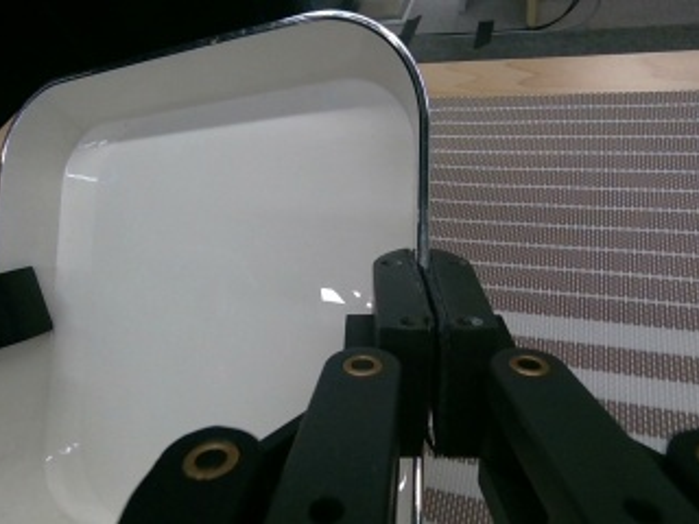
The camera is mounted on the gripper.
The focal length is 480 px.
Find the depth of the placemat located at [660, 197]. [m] The placemat located at [660, 197] sits about 0.219 metres away.
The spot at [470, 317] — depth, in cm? About 7.7 centimetres.
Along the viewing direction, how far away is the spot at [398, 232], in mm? The spot at [398, 232] sits about 134 millimetres away.
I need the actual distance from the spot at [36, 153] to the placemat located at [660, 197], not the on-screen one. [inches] Straight line: 10.4 inches.
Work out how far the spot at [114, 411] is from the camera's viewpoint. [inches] 6.7 inches.
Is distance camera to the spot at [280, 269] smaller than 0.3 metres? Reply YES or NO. YES
